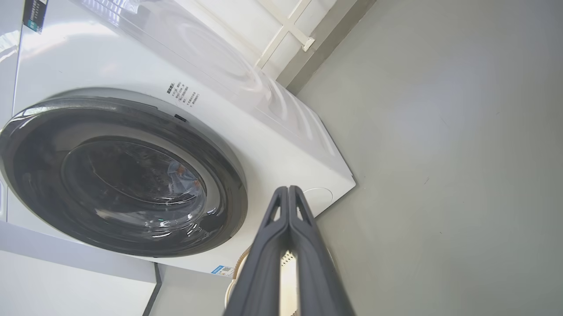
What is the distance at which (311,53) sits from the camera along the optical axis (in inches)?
38.97

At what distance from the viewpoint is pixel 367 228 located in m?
0.48

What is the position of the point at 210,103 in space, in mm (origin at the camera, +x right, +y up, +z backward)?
(-115, 92, -359)

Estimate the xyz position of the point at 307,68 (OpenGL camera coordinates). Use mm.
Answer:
(129, 423, -1008)

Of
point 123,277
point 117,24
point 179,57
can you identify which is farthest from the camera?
point 123,277

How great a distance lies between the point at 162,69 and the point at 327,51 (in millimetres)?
844

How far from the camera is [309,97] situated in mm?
983

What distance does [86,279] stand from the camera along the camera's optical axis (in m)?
1.27

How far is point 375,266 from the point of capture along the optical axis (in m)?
0.43

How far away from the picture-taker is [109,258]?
141.0cm

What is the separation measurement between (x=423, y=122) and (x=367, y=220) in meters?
0.26

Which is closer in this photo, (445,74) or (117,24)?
(117,24)

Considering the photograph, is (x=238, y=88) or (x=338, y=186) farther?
(x=338, y=186)

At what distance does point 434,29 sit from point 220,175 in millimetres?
695

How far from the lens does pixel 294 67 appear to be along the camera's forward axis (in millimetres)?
1060

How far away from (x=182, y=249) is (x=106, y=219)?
0.639ft

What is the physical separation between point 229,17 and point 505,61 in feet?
3.19

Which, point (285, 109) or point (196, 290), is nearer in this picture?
point (285, 109)

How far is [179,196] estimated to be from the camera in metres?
0.59

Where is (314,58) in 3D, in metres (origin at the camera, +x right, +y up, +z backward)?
(0.159, 0.461, -0.984)

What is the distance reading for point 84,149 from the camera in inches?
15.81

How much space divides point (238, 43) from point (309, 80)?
38.0 centimetres

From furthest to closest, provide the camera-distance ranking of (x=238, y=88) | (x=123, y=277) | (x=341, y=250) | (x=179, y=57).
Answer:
(x=123, y=277), (x=341, y=250), (x=238, y=88), (x=179, y=57)
